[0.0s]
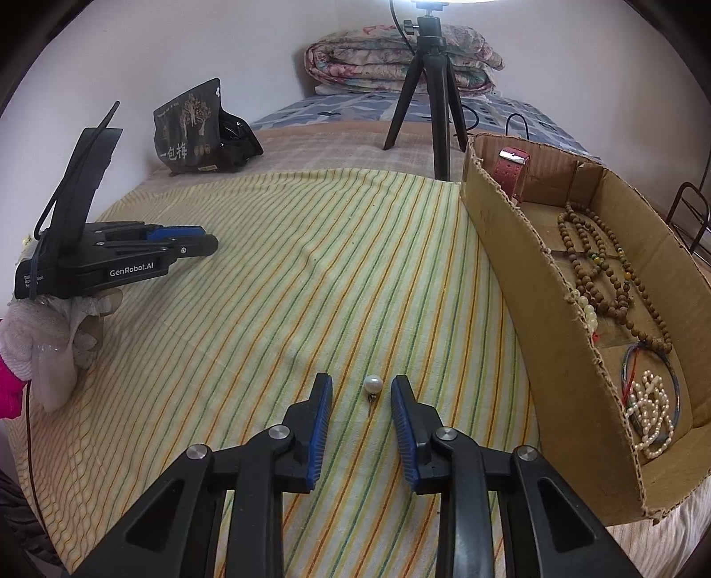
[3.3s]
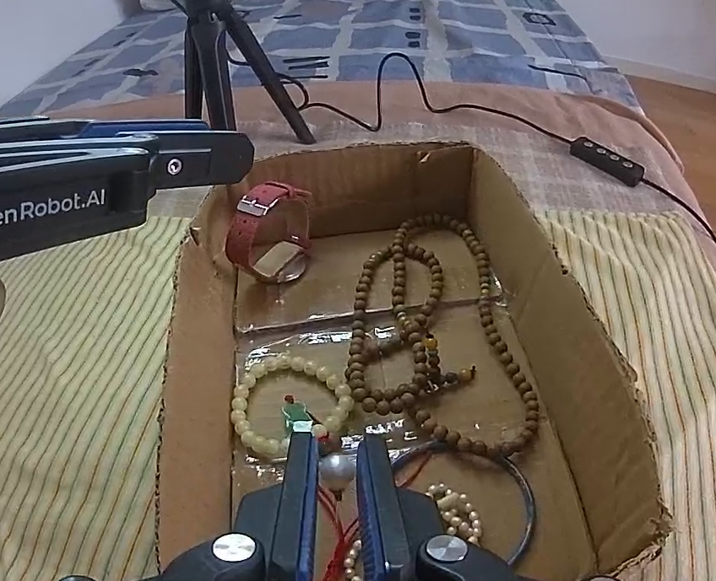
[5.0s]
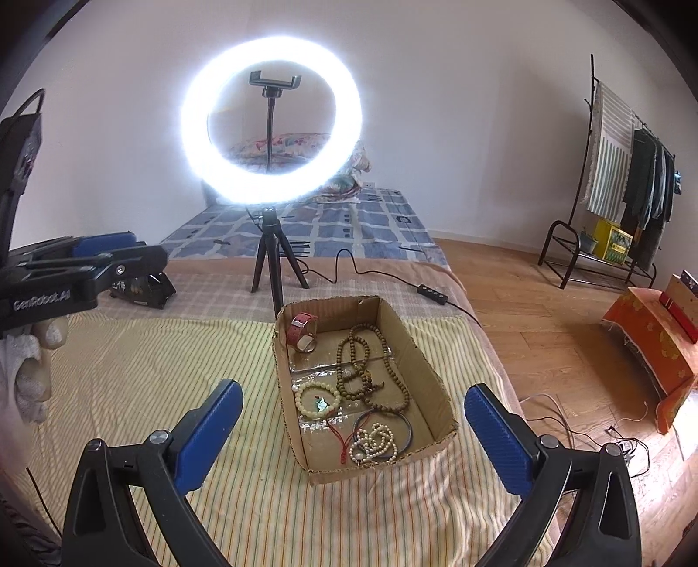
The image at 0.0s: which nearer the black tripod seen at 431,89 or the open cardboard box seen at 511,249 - The open cardboard box.
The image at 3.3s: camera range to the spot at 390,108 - 20 inches.
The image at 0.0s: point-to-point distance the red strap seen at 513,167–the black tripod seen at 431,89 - 6 inches.
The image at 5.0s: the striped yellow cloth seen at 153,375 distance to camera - 13 inches.
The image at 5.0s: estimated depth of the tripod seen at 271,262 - 18 inches.
